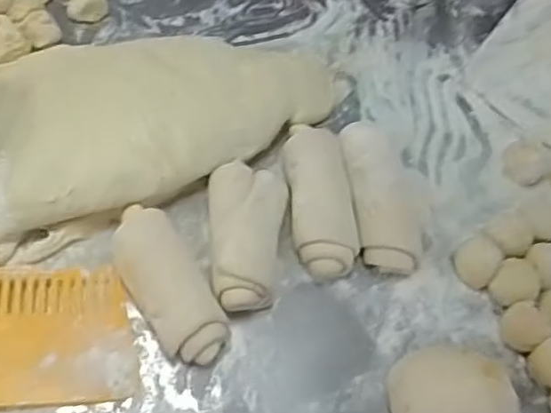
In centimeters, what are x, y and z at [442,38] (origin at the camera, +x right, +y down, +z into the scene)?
(21.2, -21.5, 81.7)

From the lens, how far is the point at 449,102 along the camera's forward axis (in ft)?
2.49

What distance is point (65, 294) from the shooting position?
0.56 m

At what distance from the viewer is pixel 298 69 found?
73.1 centimetres

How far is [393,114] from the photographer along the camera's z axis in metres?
0.73

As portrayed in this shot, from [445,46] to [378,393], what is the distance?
0.46 meters

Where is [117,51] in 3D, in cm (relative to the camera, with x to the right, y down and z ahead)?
(-16.3, -16.0, 63.2)

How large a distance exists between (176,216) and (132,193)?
0.06 metres

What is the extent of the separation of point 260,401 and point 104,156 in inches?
10.47

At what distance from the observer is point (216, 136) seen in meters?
0.62

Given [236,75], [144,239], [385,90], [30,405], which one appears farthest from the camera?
[385,90]

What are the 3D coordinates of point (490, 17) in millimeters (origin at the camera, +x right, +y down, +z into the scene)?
(283, -251, 852)

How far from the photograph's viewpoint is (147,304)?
0.55 meters

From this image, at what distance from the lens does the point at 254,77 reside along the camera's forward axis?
2.251 ft

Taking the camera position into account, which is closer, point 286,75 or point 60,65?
point 60,65

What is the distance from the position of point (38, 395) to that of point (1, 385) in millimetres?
32

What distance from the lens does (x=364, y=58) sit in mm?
781

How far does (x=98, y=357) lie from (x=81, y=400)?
0.04 metres

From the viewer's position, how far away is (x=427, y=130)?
0.73m

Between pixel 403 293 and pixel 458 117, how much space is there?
24.7 centimetres

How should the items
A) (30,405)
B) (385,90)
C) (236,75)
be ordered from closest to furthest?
(30,405)
(236,75)
(385,90)

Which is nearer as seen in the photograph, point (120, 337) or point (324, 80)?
point (120, 337)

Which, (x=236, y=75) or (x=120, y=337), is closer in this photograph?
(x=120, y=337)
